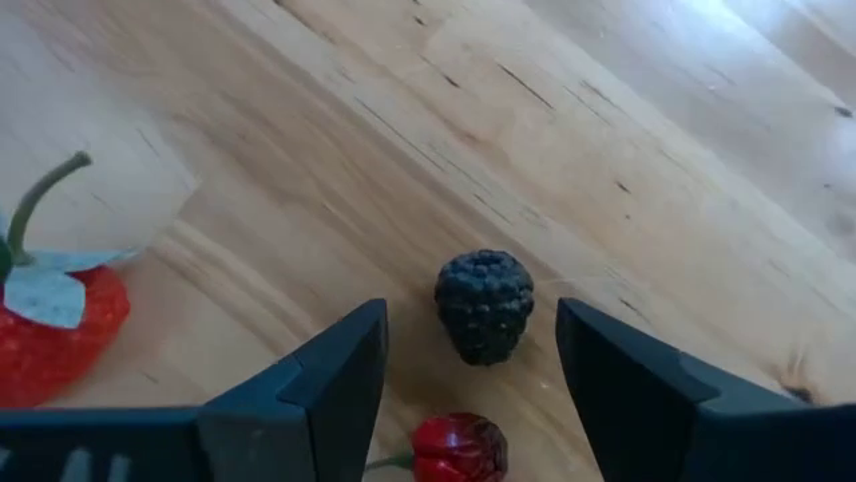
Operator: If the photo is cropped starting at the lower edge, would the blackberry at (484, 307) be removed before the small red berry at (458, 449)?
(A) yes
(B) no
Robot: B
Operator: Poking the strawberry at (54, 322) so it moves toward the image's vertical centre line: right or left side?
(A) left
(B) right
Robot: A
Operator: Suppose the picture is spun 180°: on which side of the blackberry at (484, 307) does the strawberry at (54, 322) land, left or right?
(A) left
(B) right
Robot: B
